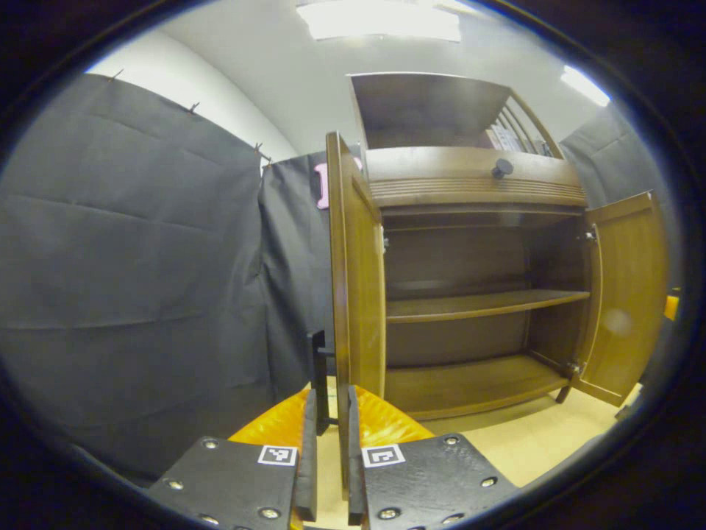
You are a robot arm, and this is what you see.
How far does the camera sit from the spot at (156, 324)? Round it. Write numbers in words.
Twenty-nine centimetres.

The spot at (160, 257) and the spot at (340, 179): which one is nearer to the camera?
The spot at (340, 179).

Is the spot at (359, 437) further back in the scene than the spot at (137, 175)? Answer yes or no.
No.

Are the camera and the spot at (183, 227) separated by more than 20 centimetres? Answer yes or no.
Yes.

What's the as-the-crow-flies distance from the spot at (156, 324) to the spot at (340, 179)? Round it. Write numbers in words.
Forty-two centimetres.

